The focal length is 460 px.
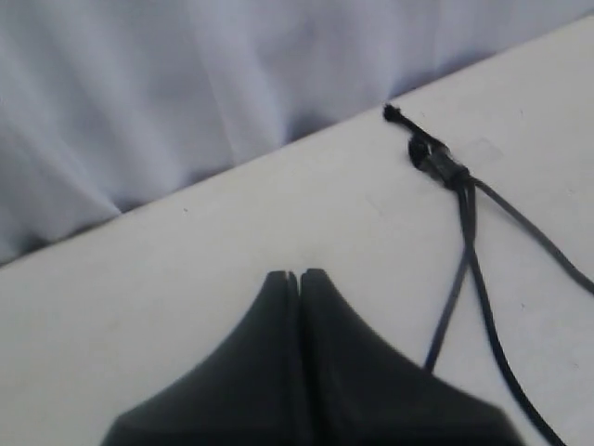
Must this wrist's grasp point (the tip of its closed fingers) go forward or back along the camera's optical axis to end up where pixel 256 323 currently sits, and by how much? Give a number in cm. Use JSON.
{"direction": "back", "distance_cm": 3.2}

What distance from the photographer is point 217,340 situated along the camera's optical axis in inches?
15.38

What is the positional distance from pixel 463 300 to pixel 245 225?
215 mm

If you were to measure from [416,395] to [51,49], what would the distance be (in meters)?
0.389

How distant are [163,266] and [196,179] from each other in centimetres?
10.9

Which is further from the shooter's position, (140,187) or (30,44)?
(140,187)

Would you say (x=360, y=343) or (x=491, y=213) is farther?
(x=491, y=213)

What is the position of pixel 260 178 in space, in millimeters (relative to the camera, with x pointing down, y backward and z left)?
(-25, -499, 39)

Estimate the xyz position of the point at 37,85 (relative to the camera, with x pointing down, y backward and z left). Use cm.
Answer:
(-9.3, -37.2, 20.8)

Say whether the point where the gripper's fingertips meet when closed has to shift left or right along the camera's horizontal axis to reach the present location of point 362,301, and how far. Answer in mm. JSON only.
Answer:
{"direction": "right", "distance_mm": 55}

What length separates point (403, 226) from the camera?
1.417ft

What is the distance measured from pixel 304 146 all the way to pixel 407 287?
0.671ft

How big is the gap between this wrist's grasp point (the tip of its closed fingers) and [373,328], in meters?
0.274

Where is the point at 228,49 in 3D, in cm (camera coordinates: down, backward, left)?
(-13.9, -41.9, 6.2)

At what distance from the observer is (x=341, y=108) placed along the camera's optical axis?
20.76 inches

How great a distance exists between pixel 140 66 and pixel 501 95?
386mm

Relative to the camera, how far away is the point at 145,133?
445 millimetres

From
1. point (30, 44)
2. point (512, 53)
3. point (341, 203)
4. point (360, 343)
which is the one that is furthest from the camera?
point (512, 53)

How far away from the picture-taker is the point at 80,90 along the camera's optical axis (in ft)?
1.279

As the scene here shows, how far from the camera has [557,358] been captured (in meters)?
0.340

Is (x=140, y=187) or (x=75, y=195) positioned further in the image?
(x=140, y=187)

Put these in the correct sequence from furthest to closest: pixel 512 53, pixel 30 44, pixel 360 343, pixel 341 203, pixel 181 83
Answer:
pixel 512 53
pixel 341 203
pixel 181 83
pixel 30 44
pixel 360 343

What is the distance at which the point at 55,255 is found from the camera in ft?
1.558

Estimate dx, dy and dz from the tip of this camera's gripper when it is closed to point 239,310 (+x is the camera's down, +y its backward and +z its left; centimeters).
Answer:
(6.4, -28.5, 5.2)

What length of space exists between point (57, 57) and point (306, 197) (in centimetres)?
25.2

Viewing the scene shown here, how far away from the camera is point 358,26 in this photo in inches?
18.00

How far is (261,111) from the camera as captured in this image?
48.2cm
